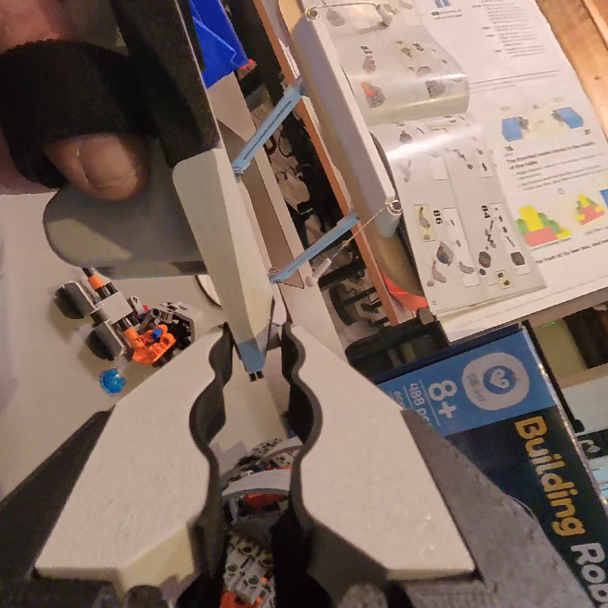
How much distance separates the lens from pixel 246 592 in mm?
175

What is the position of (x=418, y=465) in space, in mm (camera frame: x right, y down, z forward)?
(21, 32, 80)

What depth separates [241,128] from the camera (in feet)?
2.355

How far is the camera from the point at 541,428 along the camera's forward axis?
0.329 m

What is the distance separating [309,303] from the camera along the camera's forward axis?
646 millimetres

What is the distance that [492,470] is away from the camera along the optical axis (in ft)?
1.109

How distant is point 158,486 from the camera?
0.069 metres

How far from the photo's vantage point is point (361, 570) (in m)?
0.061

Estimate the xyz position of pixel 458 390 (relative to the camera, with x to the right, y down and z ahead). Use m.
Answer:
(0.123, 0.075, 0.355)

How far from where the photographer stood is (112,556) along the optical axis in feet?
0.185

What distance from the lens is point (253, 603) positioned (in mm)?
172
